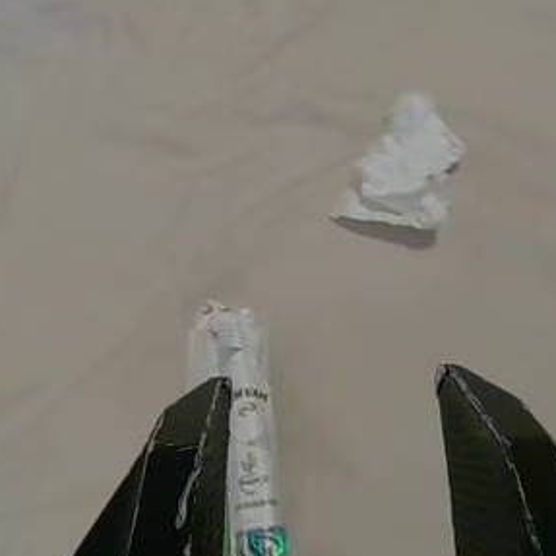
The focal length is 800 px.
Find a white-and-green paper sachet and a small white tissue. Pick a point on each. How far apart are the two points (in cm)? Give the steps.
White-and-green paper sachet: pixel (227, 343), depth ≈ 32.4 cm
Small white tissue: pixel (405, 169), depth ≈ 34.3 cm
Difference in the image plane ≈ 10.6 cm
Depth difference = 34.3 - 32.4 = 1.9 cm
Straight-line distance = √(difference in the image plane² + depth difference²) = √(10.6² + 1.9²) = 10.8 cm
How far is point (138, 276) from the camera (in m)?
0.357
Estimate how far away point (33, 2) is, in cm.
46.3
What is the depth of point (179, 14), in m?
0.433
